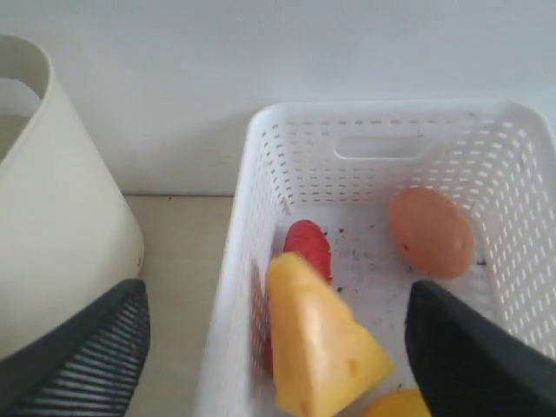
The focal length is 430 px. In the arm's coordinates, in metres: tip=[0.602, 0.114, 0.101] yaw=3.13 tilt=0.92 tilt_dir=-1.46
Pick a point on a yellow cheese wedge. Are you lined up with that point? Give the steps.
Yellow cheese wedge: at (321, 339)
Where the gripper would land, going straight down: (301, 360)
Gap right in the image ~ 0.009 m
Gap up in the image ~ 0.008 m
Image right, in the arm's axes = (cos(yaw), sin(yaw)) = (cos(3.13), sin(3.13)) = (-1.000, 0.012)
Image up, in the arm's axes = (-sin(yaw), cos(yaw)) = (-0.012, -1.000)
Move = gap right * image right + gap up * image up = 0.009 * (-1.000, 0.012) + 0.008 * (-0.012, -1.000) = (-0.009, -0.008) m
Target = tip + move = (0.602, 0.114) + (-0.009, -0.008) = (0.593, 0.106) m
Length of the move = sqrt((-0.009)**2 + (-0.008)**2) = 0.012 m
Lined up (within 0.02 m)? 0.012 < 0.02, so yes
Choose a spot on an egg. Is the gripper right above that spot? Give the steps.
Egg: at (431, 232)
Where the gripper would land, going straight down: (301, 360)
Gap right in the image ~ 0.071 m
Gap up in the image ~ 0.072 m
Image right, in the arm's axes = (cos(yaw), sin(yaw)) = (cos(3.13), sin(3.13)) = (-1.000, 0.012)
Image up, in the arm's axes = (-sin(yaw), cos(yaw)) = (-0.012, -1.000)
Move = gap right * image right + gap up * image up = 0.071 * (-1.000, 0.012) + 0.072 * (-0.012, -1.000) = (-0.072, -0.071) m
Target = tip + move = (0.602, 0.114) + (-0.072, -0.071) = (0.530, 0.043) m
Length of the move = sqrt((-0.072)**2 + (-0.071)**2) = 0.101 m
Lined up (within 0.02 m)? 0.101 >= 0.02, so no
